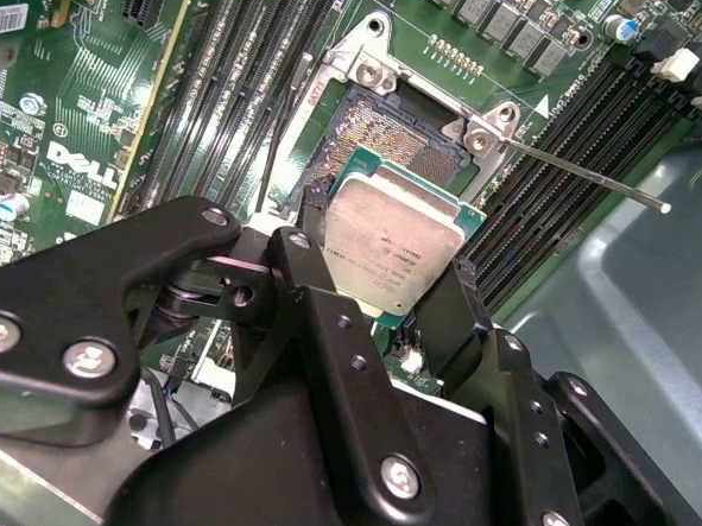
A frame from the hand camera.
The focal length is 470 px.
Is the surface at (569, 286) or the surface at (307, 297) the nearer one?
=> the surface at (307, 297)
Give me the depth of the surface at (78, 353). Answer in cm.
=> around 6cm
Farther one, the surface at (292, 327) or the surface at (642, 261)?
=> the surface at (642, 261)
